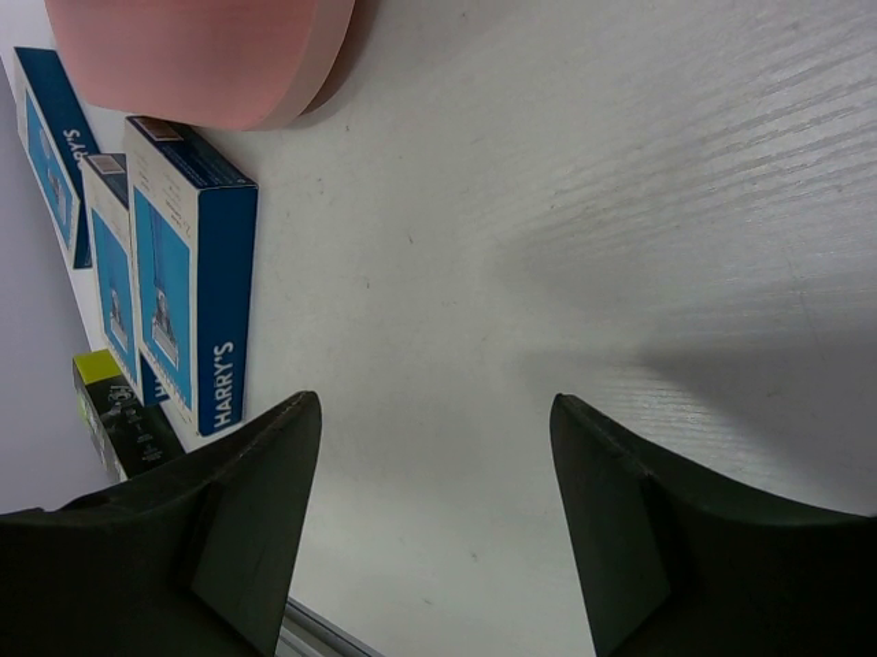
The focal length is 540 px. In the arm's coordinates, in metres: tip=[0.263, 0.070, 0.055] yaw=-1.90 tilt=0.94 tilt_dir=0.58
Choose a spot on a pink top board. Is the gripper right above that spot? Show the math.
Pink top board: pixel (233, 65)
Spot straight below the gripper: (539, 346)
Gap right in the image ≈ -0.146 m
Gap up in the image ≈ 0.095 m
Image right, in the arm's axes = (cos(yaw), sin(yaw)) = (cos(-1.90), sin(-1.90)) = (-0.323, -0.946)
Image up, in the arm's axes = (-sin(yaw), cos(yaw)) = (0.946, -0.323)
Move = gap right · image right + gap up · image up = -0.146 · (-0.323, -0.946) + 0.095 · (0.946, -0.323) = (0.137, 0.107) m
Goal = tip + move = (0.263, 0.070) + (0.137, 0.107) = (0.400, 0.177) m
Distance to move = √(0.137² + 0.107²) = 0.174 m
Lined up (within 0.02 m)? 0.174 ≥ 0.02, so no
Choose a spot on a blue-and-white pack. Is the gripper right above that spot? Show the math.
Blue-and-white pack: pixel (193, 201)
Spot straight below the gripper: (539, 346)
Gap right in the image ≈ -0.199 m
Gap up in the image ≈ 0.033 m
Image right, in the arm's axes = (cos(yaw), sin(yaw)) = (cos(-1.90), sin(-1.90)) = (-0.323, -0.946)
Image up, in the arm's axes = (-sin(yaw), cos(yaw)) = (0.946, -0.323)
Move = gap right · image right + gap up · image up = -0.199 · (-0.323, -0.946) + 0.033 · (0.946, -0.323) = (0.095, 0.178) m
Goal = tip + move = (0.263, 0.070) + (0.095, 0.178) = (0.358, 0.248) m
Distance to move = √(0.095² + 0.178²) = 0.202 m
Lined up (within 0.02 m)? 0.202 ≥ 0.02, so no
